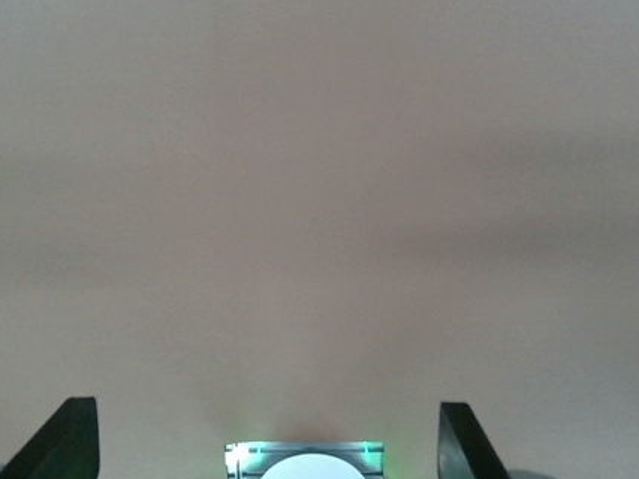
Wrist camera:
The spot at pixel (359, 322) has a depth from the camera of 663 millimetres.
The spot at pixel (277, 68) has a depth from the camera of 552 millimetres.
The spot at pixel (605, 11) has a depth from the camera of 532 millimetres.
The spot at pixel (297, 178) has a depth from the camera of 596 millimetres.
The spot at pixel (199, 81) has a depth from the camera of 557 millimetres.
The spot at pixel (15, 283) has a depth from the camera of 642 millimetres.
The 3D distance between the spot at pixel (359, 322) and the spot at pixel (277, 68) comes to 295 millimetres.
